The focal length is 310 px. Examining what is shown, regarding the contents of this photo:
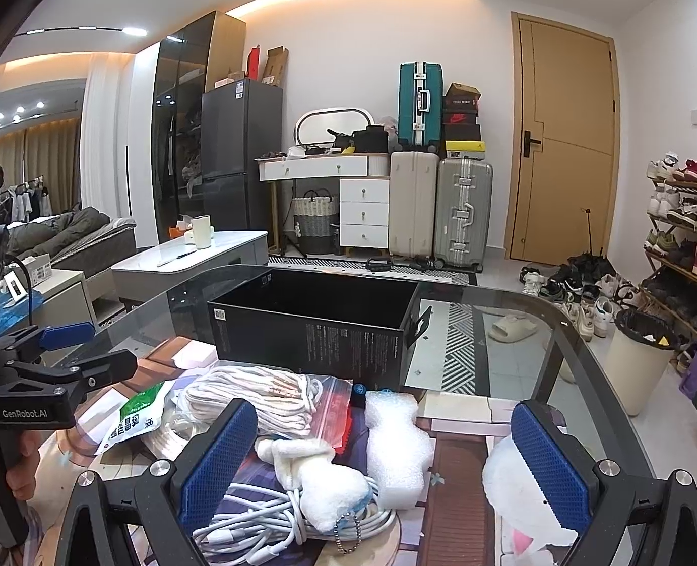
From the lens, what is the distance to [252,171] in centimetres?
220.3

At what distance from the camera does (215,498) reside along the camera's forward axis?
0.065 metres

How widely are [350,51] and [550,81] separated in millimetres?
1615

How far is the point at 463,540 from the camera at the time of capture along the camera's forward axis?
119 millimetres

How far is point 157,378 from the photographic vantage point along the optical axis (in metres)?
0.266

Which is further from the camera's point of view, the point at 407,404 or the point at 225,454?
the point at 407,404

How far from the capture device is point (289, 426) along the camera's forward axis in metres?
0.164

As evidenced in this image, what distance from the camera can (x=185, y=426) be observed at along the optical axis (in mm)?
187

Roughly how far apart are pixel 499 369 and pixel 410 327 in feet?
2.820

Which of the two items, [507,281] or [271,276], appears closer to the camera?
[271,276]

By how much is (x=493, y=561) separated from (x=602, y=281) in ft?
6.953

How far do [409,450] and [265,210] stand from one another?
2.447 metres

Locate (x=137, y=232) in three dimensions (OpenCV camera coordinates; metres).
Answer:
(-2.386, -0.631, 2.851)

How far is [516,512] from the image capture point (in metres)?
0.129

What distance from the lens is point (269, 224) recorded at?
8.089 feet

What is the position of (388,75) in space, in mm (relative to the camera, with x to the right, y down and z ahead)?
(260, -1658, 2040)

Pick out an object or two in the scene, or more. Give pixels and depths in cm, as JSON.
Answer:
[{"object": "white plush keychain", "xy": [320, 482], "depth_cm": 12.9}, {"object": "bin", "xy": [642, 361], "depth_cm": 55.6}, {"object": "open black box", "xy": [315, 330], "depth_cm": 22.7}]

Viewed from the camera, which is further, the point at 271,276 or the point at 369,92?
the point at 369,92
